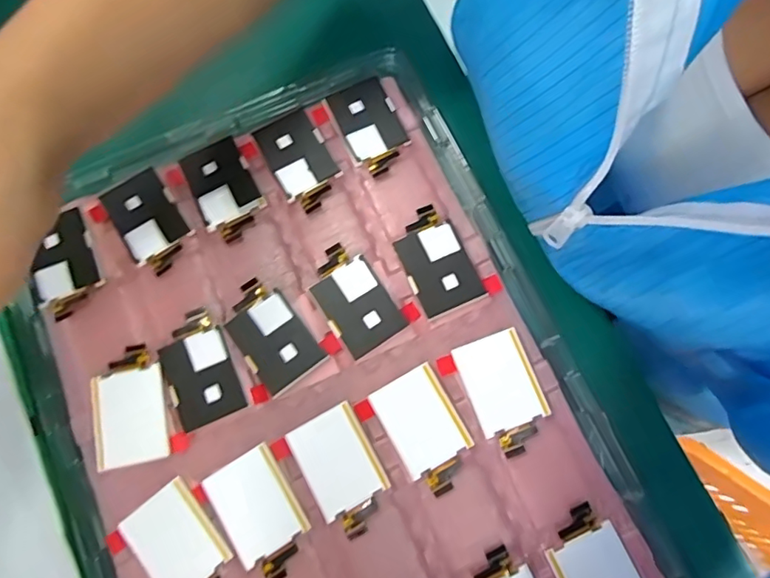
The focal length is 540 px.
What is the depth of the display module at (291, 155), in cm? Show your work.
Edges: (270, 123), (320, 206)
Physical size ≈ 5.5 cm
Size in pixels = √((320 − 270)² + (206 − 123)²) = 97 px
Distance = focal length × physical size ÷ size in pixels = 540 × 5.5 ÷ 97 = 30.6 cm
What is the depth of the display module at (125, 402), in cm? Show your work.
Edges: (127, 352), (138, 463)
Physical size ≈ 5.6 cm
Size in pixels = √((138 − 127)² + (463 − 352)²) = 112 px
Distance = focal length × physical size ÷ size in pixels = 540 × 5.6 ÷ 112 = 27.0 cm
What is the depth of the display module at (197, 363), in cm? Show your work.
Edges: (187, 312), (226, 416)
Physical size ≈ 5.6 cm
Size in pixels = √((226 − 187)² + (416 − 312)²) = 111 px
Distance = focal length × physical size ÷ size in pixels = 540 × 5.6 ÷ 111 = 27.2 cm
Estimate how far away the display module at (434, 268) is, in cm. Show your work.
Edges: (418, 209), (467, 303)
Physical size ≈ 5.7 cm
Size in pixels = √((467 − 418)² + (303 − 209)²) = 106 px
Distance = focal length × physical size ÷ size in pixels = 540 × 5.7 ÷ 106 = 29.0 cm
